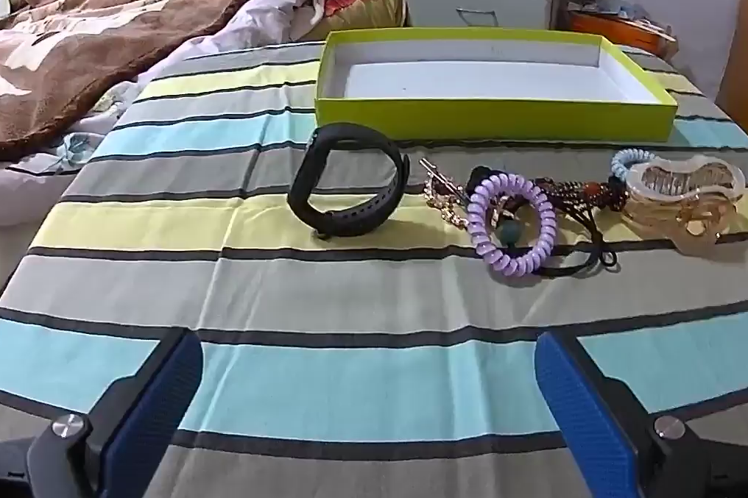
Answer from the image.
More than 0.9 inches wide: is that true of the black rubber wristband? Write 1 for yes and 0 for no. 1
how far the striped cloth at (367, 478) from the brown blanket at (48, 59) About 35.0 inches apart.
